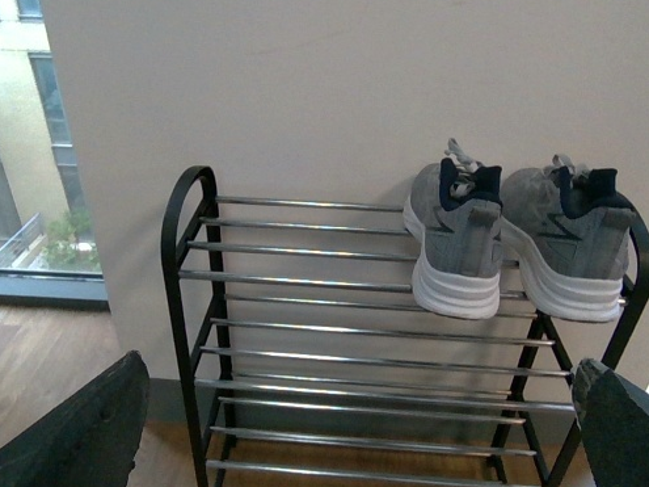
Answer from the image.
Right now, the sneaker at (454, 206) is 0.377 m from the gripper tips.
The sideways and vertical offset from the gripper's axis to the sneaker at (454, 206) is 0.118 m to the right and 0.118 m down.
